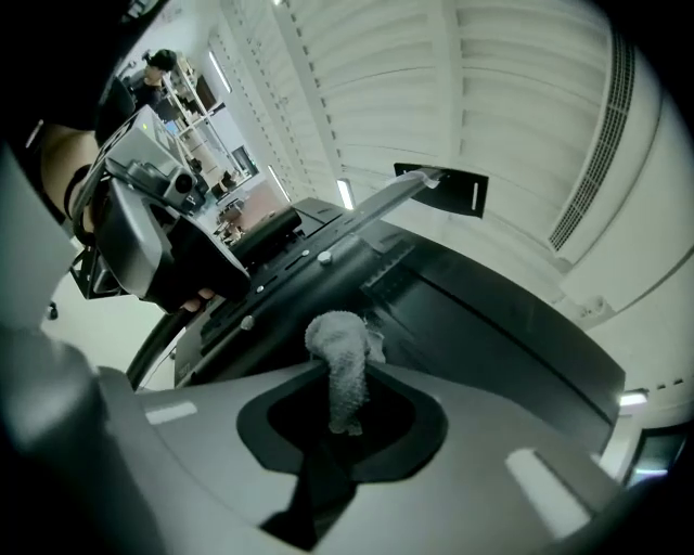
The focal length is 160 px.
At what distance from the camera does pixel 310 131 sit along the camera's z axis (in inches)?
84.59

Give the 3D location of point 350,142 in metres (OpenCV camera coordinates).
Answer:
(0.044, -1.755, 1.786)

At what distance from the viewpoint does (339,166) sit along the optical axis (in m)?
2.273

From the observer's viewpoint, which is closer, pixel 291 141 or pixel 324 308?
pixel 324 308

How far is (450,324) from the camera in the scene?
0.201 m

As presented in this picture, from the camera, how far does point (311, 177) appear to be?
3299mm

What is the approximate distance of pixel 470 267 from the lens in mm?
265

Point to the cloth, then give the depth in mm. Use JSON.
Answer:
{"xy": [341, 357], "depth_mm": 92}

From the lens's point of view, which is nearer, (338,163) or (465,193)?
(465,193)

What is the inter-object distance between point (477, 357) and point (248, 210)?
652.9 cm

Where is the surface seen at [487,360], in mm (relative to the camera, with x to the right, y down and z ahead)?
(175, 105, 154)

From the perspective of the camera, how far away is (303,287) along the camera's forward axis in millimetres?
141

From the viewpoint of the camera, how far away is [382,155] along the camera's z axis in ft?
5.244

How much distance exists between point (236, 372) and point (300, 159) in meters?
4.104

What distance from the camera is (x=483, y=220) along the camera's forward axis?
1184mm

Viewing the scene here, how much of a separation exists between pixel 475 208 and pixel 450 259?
0.160 metres

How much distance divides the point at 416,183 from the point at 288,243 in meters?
0.273

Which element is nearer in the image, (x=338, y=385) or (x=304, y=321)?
(x=338, y=385)
